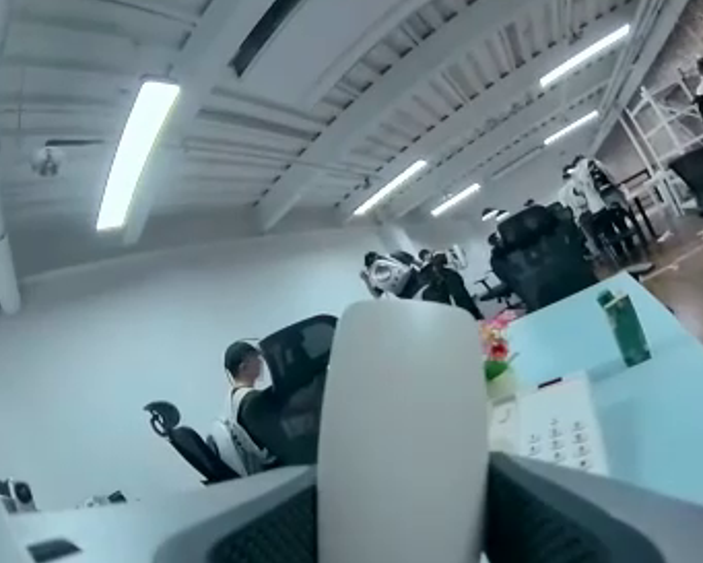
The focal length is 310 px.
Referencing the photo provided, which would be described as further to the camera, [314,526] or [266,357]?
[266,357]

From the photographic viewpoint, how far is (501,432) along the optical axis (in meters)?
0.365

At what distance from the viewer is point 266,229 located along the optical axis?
12.998 ft

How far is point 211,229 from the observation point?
3.478 metres

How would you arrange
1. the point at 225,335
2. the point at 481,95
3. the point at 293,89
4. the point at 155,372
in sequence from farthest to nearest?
1. the point at 481,95
2. the point at 225,335
3. the point at 155,372
4. the point at 293,89

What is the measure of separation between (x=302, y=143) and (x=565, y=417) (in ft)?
11.291

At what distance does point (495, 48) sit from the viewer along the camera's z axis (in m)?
2.812

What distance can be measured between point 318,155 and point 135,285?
218.6 centimetres

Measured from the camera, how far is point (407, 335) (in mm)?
91

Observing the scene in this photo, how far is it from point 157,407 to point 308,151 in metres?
2.778

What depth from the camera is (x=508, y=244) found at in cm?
145.5

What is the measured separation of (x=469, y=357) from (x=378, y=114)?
10.327 ft

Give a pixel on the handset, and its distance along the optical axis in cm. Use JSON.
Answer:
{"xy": [403, 539], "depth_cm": 6.7}

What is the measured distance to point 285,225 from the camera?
420.1 cm

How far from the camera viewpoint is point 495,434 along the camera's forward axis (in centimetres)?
37.1

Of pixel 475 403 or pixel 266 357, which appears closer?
pixel 475 403

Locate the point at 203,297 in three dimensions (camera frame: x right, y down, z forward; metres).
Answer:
(-1.490, 0.152, 3.077)

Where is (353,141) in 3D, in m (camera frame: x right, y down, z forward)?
(-0.010, -1.410, 3.042)
